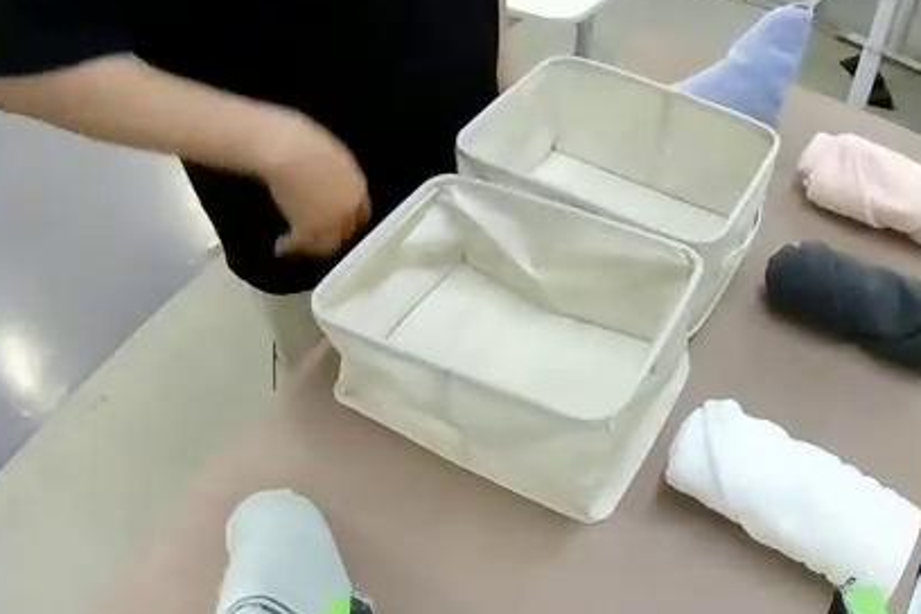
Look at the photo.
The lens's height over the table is 0.606 m.
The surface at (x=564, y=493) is 0.034 m above the table.
